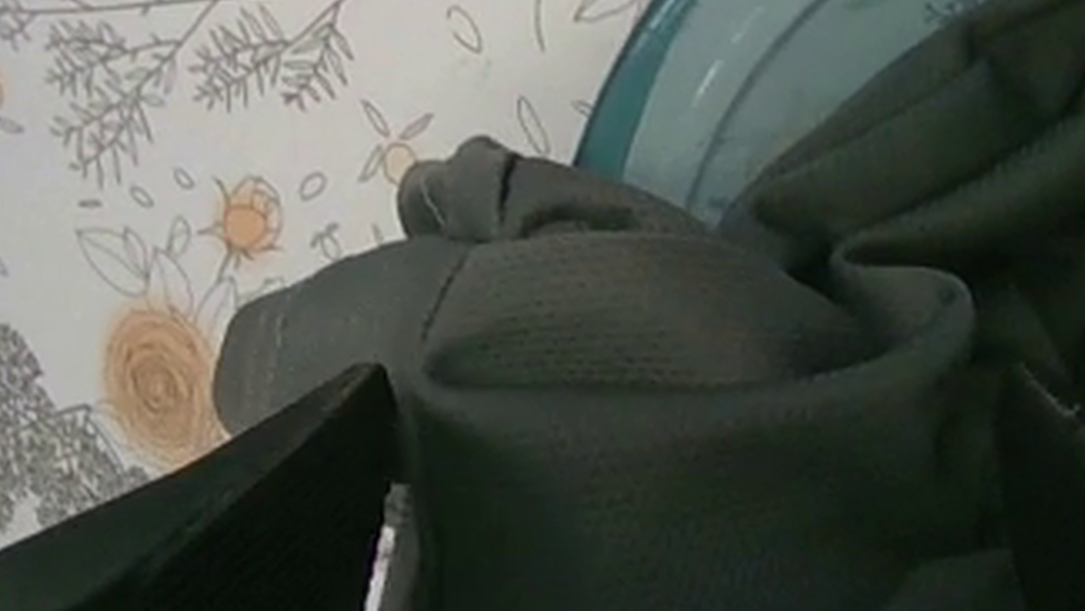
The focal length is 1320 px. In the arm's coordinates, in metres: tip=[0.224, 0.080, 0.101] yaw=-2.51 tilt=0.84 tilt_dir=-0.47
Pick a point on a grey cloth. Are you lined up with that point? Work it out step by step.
Grey cloth: at (699, 592)
Spot straight below the gripper: (693, 390)
Offset right in the picture ~ 0.012 m
Offset up in the picture ~ -0.012 m
Picture right, in the arm's axes = (cos(yaw), sin(yaw)) = (cos(-2.51), sin(-2.51)) = (-0.807, -0.590)
Picture up, in the arm's axes = (-sin(yaw), cos(yaw)) = (0.590, -0.807)
Move = offset right * picture right + offset up * picture up = 0.012 * (-0.807, -0.590) + (-0.012) * (0.590, -0.807) = (-0.017, 0.003) m
New position = tip + move = (0.224, 0.080) + (-0.017, 0.003) = (0.207, 0.083) m
Distance to move = sqrt((-0.017)**2 + 0.003**2) = 0.017 m
Lined up (within 0.02 m)? 0.017 < 0.02, so yes
